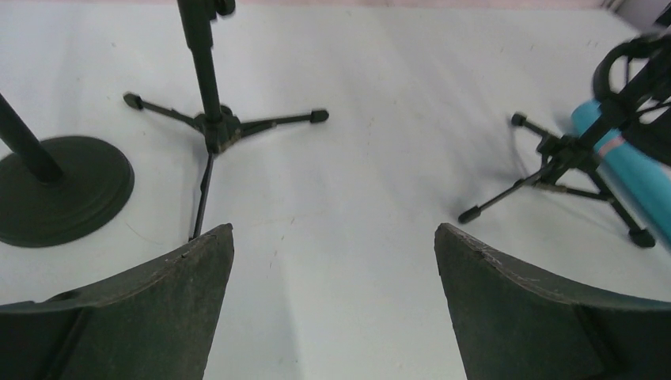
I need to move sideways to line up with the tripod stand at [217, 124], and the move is 10.6 centimeters left.
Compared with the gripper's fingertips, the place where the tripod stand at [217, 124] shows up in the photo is higher.
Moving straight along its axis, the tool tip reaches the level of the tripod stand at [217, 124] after 16.0 centimeters.
